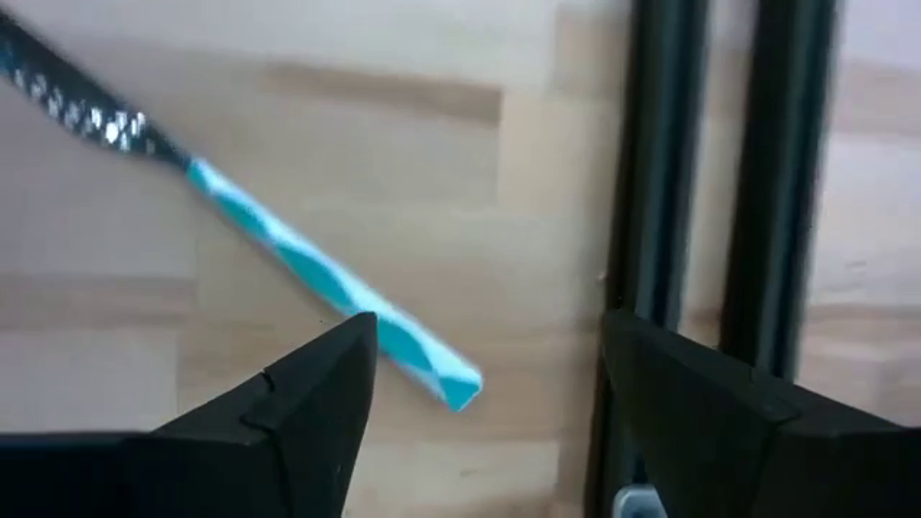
In image coordinates, the teal-handled utensil seen at column 324, row 281 lies on the following side of the gripper: left.
The horizontal direction the teal-handled utensil seen at column 324, row 281 must move in the image to reach the black frame rail seen at column 773, row 216 is right.
